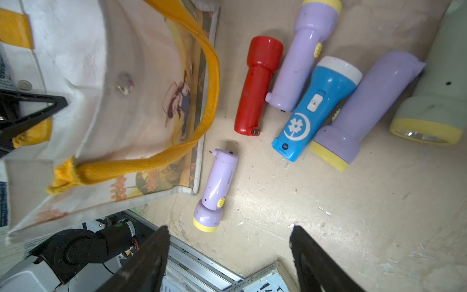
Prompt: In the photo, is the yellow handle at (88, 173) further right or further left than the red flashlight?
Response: left

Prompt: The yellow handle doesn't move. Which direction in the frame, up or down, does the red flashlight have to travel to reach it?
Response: down

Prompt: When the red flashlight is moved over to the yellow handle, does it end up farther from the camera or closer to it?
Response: closer

